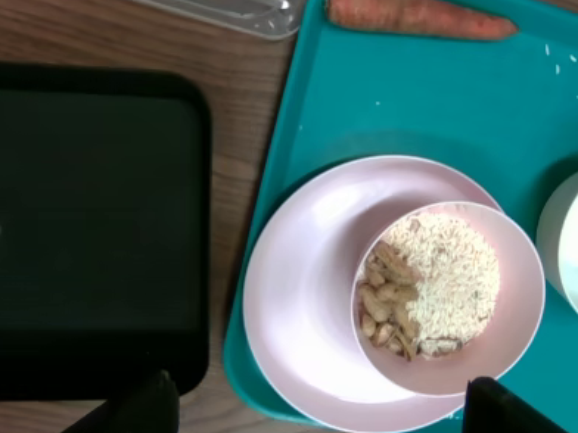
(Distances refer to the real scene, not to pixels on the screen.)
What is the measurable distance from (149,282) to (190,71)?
0.135m

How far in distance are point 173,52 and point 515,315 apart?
26.8cm

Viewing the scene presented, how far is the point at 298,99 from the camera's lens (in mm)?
298

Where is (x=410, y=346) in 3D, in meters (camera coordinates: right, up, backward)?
(0.078, -0.084, -0.301)

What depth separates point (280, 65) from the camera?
30.2 centimetres

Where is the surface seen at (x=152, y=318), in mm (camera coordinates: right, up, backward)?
(-88, -67, -316)

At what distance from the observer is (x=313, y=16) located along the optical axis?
286mm

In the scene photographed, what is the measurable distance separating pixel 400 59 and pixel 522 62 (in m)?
0.084

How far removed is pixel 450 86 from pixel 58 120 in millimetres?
244

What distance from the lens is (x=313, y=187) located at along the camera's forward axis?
290mm

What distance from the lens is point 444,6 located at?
0.927 feet

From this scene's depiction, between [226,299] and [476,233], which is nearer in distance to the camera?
[476,233]

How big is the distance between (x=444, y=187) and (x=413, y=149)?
0.110 ft

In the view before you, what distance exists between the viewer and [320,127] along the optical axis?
1.003 ft

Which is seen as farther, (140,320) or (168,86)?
(140,320)

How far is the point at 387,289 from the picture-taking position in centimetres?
29.3

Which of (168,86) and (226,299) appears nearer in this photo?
(168,86)

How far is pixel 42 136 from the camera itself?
29.8 centimetres

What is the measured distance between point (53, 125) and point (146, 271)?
10.4 centimetres

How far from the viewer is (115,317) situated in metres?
0.315

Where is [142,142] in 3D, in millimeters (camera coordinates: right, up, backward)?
(-89, 45, -301)
